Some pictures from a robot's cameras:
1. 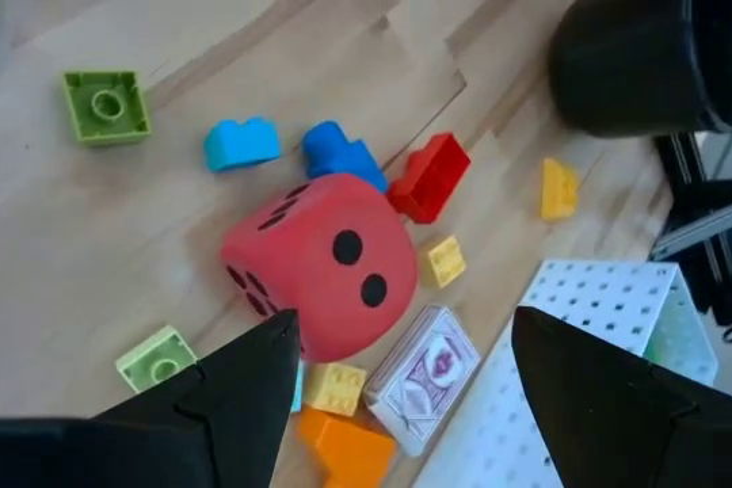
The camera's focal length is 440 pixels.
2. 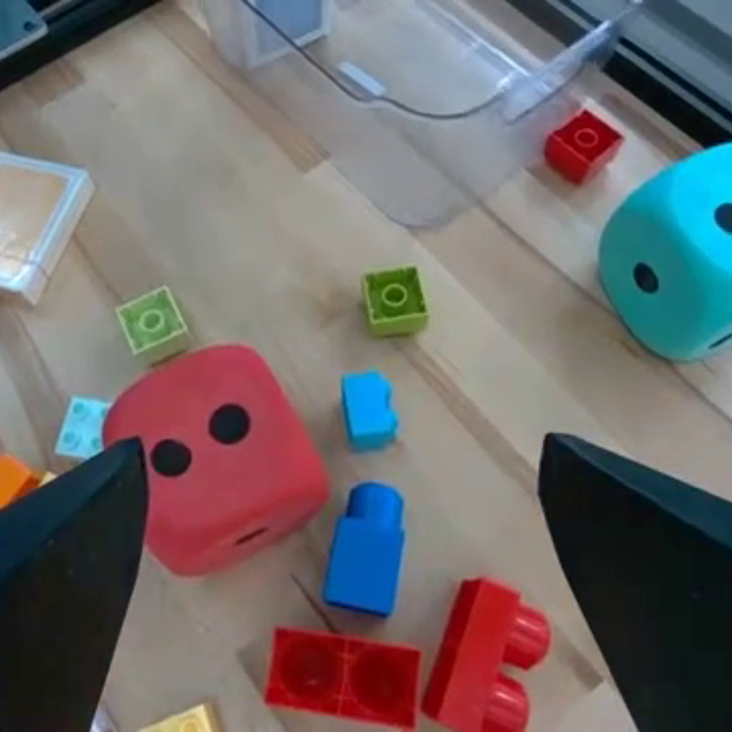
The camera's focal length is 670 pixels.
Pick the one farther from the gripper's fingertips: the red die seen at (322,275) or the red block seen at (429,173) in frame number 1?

red block

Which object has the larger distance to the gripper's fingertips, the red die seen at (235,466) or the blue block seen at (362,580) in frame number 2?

blue block

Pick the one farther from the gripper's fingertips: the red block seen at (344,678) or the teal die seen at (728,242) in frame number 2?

teal die

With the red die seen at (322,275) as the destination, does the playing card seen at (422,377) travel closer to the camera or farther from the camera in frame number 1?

closer

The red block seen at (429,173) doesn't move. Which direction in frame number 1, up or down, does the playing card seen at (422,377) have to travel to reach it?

up

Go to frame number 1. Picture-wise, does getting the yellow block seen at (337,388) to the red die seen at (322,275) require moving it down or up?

up

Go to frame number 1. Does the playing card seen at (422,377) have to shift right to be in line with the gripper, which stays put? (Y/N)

N

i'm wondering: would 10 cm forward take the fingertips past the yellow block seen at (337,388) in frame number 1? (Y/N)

N

